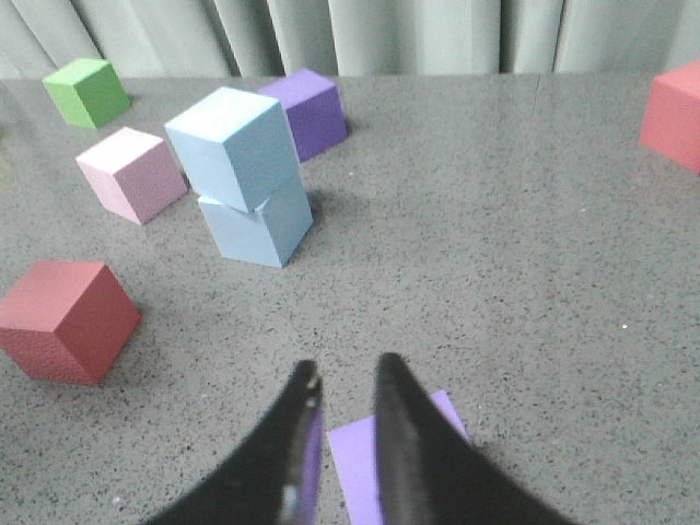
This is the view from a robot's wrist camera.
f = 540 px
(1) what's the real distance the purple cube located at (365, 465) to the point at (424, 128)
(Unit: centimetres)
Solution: 38.7 centimetres
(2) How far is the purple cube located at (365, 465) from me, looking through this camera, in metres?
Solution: 0.239 metres
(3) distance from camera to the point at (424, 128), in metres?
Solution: 0.550 metres
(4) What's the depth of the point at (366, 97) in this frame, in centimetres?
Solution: 61.7 centimetres
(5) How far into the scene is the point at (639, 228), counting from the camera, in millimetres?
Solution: 398 millimetres
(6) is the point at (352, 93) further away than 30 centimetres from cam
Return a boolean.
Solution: True
